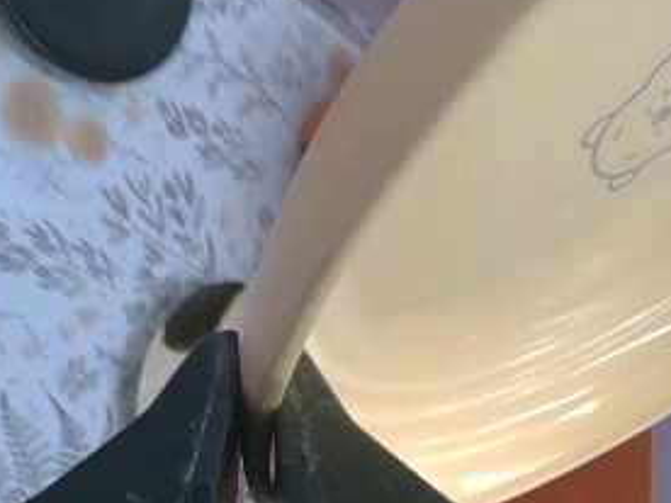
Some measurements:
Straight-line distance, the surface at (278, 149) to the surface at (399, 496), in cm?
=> Around 59.5 cm
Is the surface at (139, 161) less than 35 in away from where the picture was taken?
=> Yes
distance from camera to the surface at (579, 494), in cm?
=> Around 77.1 cm
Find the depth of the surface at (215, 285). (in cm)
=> Around 59.2 cm
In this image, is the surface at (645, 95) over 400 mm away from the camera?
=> No
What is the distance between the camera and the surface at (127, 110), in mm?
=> Around 562 mm
